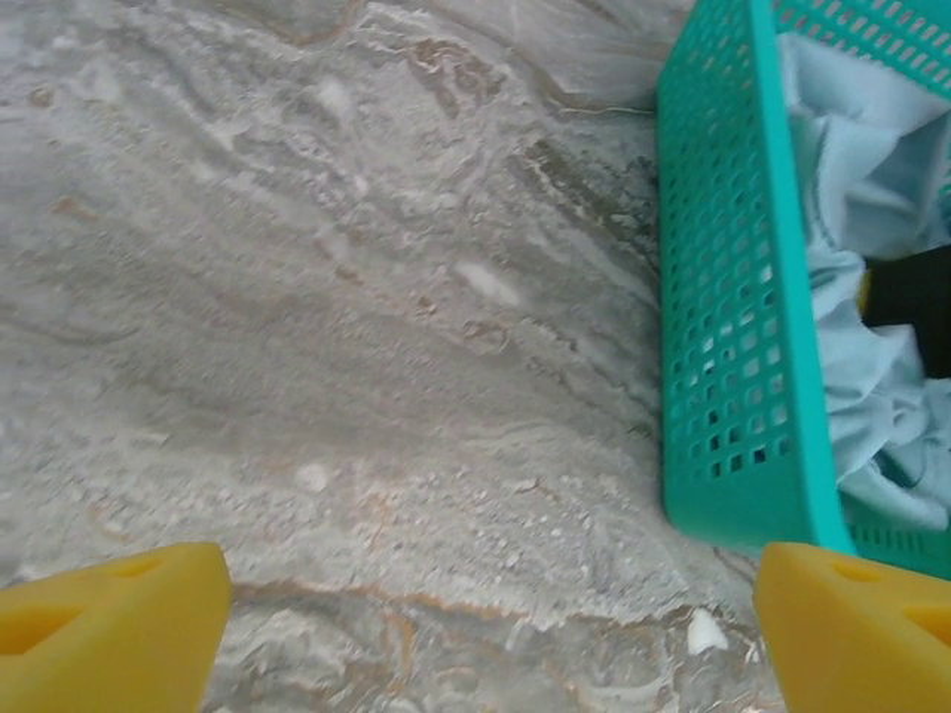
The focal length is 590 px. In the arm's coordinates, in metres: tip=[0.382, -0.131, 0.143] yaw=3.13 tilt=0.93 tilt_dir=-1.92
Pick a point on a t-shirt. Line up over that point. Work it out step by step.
T-shirt: pixel (878, 373)
Where the gripper would land: (343, 593)
Gap right in the picture: about 0.193 m
Gap up in the picture: about 0.084 m
Picture right, in the arm's axes = (cos(yaw), sin(yaw)) = (cos(3.13), sin(3.13)) = (-1.000, 0.012)
Picture up, in the arm's axes = (-sin(yaw), cos(yaw)) = (-0.012, -1.000)
Move = gap right * picture right + gap up * picture up = 0.193 * (-1.000, 0.012) + 0.084 * (-0.012, -1.000) = (-0.194, -0.082) m
Target = tip + move = (0.382, -0.131) + (-0.194, -0.082) = (0.188, -0.213) m
Length of the move = sqrt((-0.194)^2 + (-0.082)^2) = 0.211 m
Lined up to begin with (within 0.02 m)? 0.211 >= 0.02, so no
